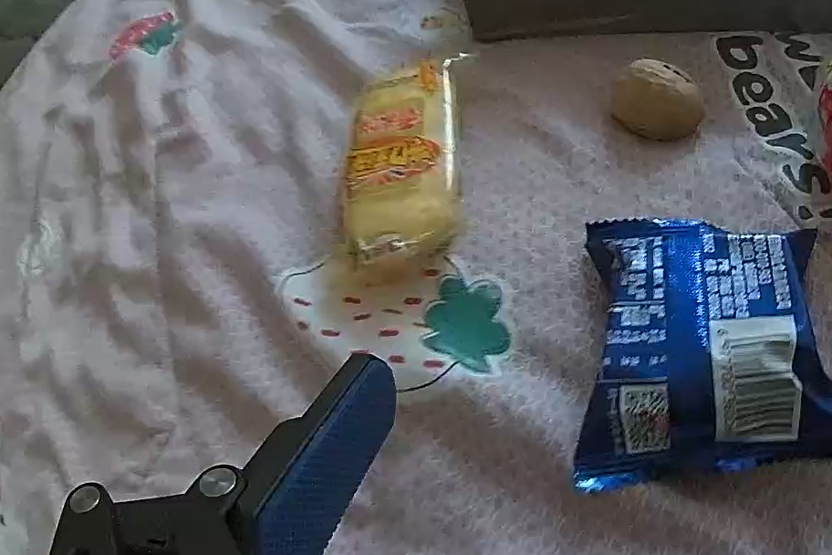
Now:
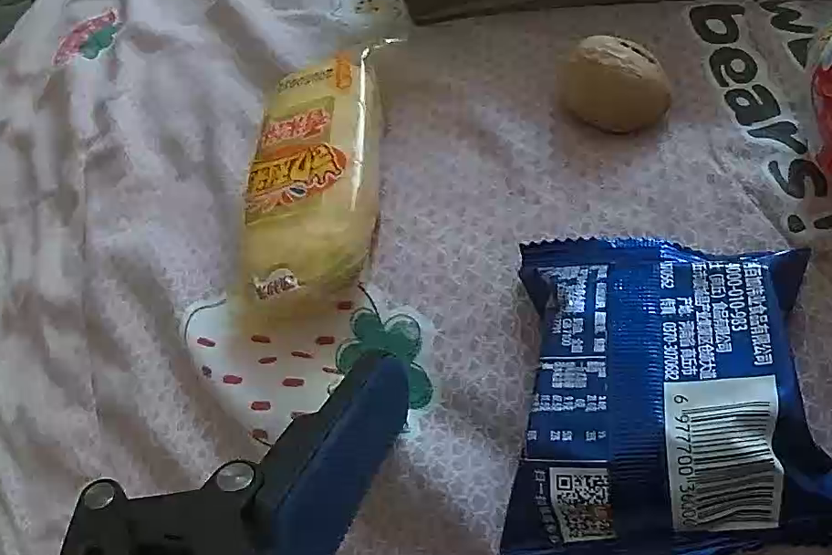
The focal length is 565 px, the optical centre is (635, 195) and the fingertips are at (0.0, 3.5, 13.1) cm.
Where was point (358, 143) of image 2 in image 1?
[448, 137]
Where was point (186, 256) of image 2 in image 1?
[274, 231]
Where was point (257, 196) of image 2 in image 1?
[359, 176]
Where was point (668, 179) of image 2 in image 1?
[702, 176]
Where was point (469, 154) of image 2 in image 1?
[535, 152]
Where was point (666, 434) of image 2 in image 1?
[712, 358]
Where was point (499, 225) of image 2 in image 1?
[563, 209]
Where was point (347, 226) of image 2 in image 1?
[444, 203]
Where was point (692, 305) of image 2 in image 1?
[729, 264]
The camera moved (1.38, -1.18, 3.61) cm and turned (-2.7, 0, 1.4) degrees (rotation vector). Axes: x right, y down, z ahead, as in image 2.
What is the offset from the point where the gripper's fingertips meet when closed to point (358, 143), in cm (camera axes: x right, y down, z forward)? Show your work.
In image 1: (448, 137)
Lens distortion: too large to triangulate
Depth by eye ≈ 14.2 cm
Right of the camera ≈ -7.6 cm
Down from the camera ≈ -1.4 cm
Offset = (right, down, depth) - fingertips = (-7.6, -1.4, 14.2) - (0.0, 3.5, 13.1) = (-7.6, -4.9, 1.1) cm
Between the fingers? no
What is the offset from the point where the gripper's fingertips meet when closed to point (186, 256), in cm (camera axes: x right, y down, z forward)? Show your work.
In image 1: (274, 231)
Lens distortion: too large to triangulate
Depth by eye ≈ 13.9 cm
Right of the camera ≈ -14.5 cm
Down from the camera ≈ 2.0 cm
Offset = (right, down, depth) - fingertips = (-14.5, 2.0, 13.9) - (0.0, 3.5, 13.1) = (-14.5, -1.5, 0.8) cm
Between the fingers? no
